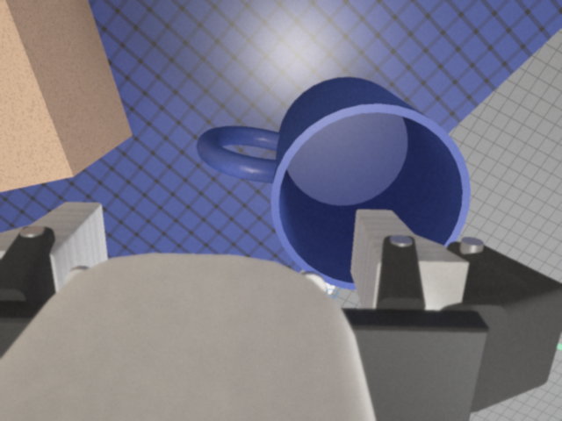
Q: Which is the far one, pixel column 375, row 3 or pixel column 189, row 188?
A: pixel column 189, row 188
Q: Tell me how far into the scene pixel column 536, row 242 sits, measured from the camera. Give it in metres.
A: 0.297
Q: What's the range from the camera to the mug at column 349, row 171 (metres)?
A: 0.279
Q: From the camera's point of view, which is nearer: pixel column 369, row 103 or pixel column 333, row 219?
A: pixel column 369, row 103
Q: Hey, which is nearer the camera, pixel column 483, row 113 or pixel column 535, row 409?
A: pixel column 483, row 113
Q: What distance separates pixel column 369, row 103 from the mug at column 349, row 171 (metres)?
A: 0.106
